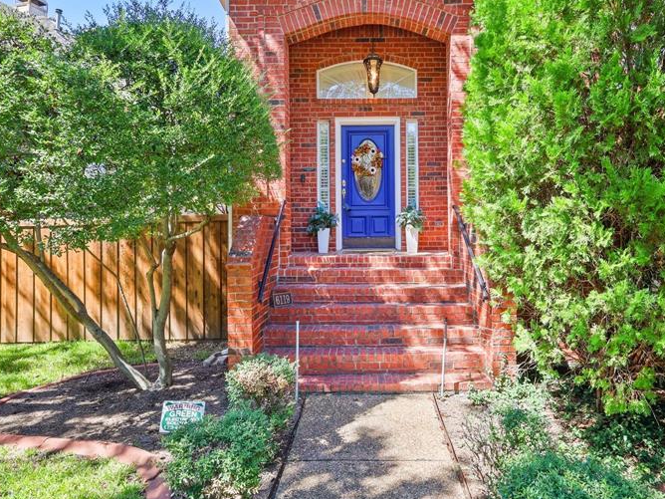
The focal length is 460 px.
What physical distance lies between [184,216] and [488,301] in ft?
13.1

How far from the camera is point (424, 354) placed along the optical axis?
4.71 metres

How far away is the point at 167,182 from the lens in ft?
13.1

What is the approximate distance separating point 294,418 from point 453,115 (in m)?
4.38

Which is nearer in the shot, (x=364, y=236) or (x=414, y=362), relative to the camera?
(x=414, y=362)

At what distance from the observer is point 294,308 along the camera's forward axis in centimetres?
547

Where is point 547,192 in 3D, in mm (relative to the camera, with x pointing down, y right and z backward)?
(-407, 1541, -3170)

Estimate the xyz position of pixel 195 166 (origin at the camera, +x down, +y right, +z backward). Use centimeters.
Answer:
(-72, -116, -403)

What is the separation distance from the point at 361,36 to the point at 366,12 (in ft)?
3.13

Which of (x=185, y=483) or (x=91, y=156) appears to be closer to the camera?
(x=185, y=483)

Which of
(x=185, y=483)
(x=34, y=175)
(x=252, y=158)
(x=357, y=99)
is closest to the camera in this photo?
(x=185, y=483)

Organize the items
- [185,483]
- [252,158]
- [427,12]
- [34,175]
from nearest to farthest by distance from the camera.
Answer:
[185,483] → [34,175] → [252,158] → [427,12]

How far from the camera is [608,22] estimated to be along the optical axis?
8.72 feet

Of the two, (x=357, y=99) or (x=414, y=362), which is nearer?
(x=414, y=362)

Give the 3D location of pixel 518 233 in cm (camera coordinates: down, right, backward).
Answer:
(-12, 137, -328)

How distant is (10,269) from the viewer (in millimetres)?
6585

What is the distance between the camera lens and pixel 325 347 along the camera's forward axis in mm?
4989

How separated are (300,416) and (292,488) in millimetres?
1046

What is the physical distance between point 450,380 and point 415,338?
60 cm

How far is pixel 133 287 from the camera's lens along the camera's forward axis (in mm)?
6454

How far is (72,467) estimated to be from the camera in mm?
3273

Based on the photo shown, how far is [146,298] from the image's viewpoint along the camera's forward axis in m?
6.46

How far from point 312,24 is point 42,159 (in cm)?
409
